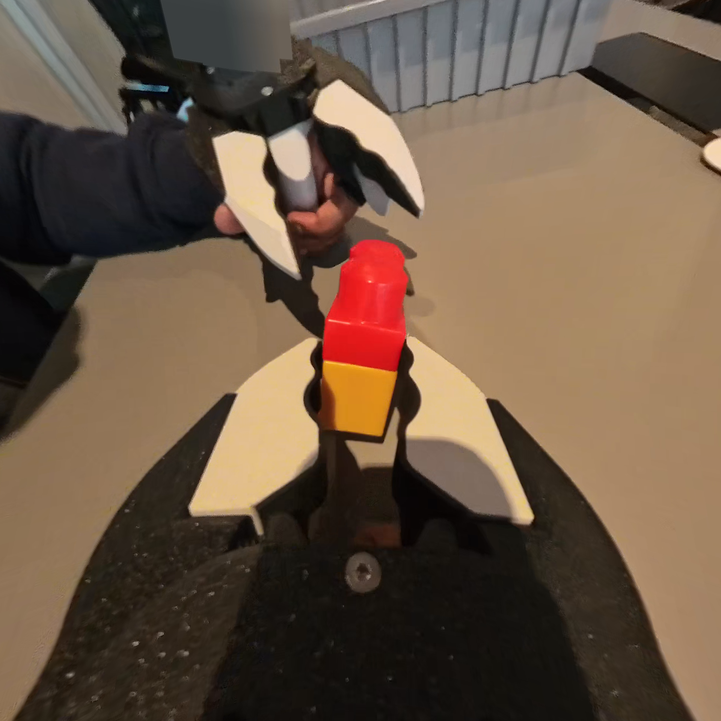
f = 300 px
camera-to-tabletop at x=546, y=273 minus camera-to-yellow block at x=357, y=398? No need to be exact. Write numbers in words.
Eighty-three millimetres.
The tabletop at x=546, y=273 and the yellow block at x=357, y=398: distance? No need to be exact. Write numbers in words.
One hundred seventy-five millimetres.
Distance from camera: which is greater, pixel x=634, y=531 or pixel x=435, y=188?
Pixel x=435, y=188.
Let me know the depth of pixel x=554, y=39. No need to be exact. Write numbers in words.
Three hundred forty-three millimetres.
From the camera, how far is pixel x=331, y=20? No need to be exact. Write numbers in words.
Three hundred eleven millimetres.
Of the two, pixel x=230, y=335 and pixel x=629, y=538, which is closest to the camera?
Pixel x=629, y=538.
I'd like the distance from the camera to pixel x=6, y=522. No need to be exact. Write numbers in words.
One hundred eighty-three millimetres.
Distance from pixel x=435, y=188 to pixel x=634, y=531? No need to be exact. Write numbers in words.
Two hundred ninety-two millimetres.
